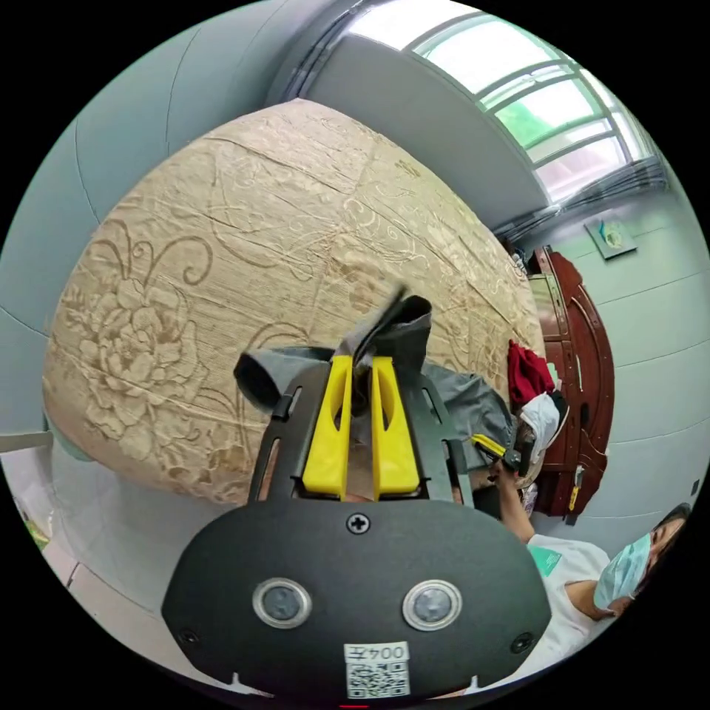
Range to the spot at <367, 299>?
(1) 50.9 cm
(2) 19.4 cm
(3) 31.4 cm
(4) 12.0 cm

1

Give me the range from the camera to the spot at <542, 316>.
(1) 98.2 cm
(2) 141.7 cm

2

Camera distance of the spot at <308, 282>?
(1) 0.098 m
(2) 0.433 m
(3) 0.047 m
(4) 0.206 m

2

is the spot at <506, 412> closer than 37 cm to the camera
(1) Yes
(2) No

2

